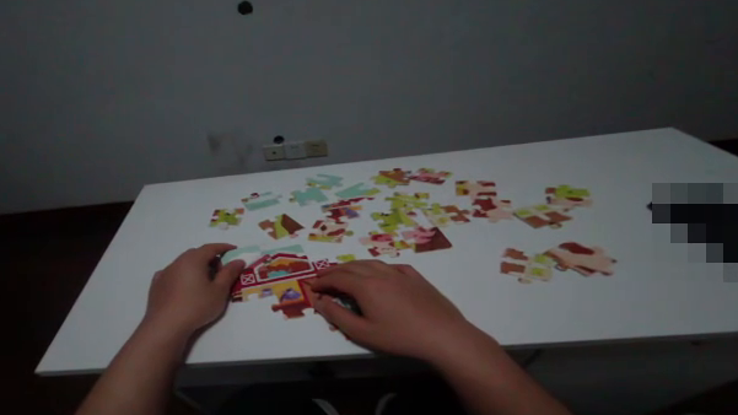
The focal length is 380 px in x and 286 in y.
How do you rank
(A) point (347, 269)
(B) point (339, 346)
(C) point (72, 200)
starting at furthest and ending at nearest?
(C) point (72, 200) > (A) point (347, 269) > (B) point (339, 346)

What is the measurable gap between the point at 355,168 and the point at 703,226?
43.5 cm

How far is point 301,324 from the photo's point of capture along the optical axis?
368 millimetres

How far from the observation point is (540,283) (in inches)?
16.87

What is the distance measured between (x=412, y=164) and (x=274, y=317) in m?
0.408

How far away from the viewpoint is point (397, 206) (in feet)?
1.827

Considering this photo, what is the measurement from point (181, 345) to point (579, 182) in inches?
22.58

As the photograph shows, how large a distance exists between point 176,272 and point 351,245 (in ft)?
0.710

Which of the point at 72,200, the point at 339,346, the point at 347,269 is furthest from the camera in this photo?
the point at 72,200

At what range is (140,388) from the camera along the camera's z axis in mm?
259

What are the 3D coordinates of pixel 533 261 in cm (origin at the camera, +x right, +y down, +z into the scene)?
(17.4, 8.1, 45.3)

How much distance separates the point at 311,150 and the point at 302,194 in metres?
0.986

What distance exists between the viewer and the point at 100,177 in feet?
4.653

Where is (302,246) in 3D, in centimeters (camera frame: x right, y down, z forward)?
(-8.6, 6.6, 47.7)

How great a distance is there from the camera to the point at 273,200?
0.578 meters

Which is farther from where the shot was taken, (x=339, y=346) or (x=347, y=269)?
(x=347, y=269)

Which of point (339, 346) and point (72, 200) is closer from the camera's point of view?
point (339, 346)

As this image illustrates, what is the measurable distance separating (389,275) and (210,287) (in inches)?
7.30

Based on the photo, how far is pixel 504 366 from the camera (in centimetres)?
30.8

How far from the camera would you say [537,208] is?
21.48 inches

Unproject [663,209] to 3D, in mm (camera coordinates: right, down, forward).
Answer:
(340, 9, 539)

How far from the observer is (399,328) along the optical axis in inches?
12.49

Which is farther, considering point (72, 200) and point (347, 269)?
point (72, 200)
